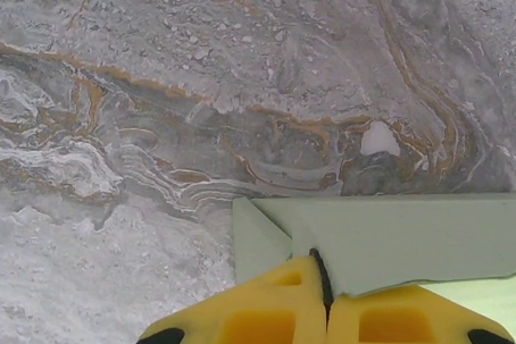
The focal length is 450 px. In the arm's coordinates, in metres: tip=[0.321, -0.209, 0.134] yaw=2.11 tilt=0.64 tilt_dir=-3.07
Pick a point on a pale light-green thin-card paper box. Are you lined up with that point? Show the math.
Pale light-green thin-card paper box: pixel (462, 241)
Spot straight below the gripper: (251, 226)
Offset right in the picture ≈ 0.023 m
Offset up in the picture ≈ 0.009 m, after correcting for the viewing angle (in raw pixels, the point is below the landing spot)
Picture right, in the arm's axes = (cos(yaw), sin(yaw)) = (cos(2.11), sin(2.11)) = (-0.513, 0.858)
Picture up, in the arm's axes = (-sin(yaw), cos(yaw)) = (-0.858, -0.513)
Move = offset right * picture right + offset up * picture up = 0.023 * (-0.513, 0.858) + 0.009 * (-0.858, -0.513) = (-0.020, 0.015) m
New position = tip + move = (0.321, -0.209) + (-0.020, 0.015) = (0.301, -0.194) m
Length of the move = sqrt((-0.020)^2 + 0.015^2) = 0.025 m
Lined up (within 0.02 m)? 0.025 >= 0.02, so no
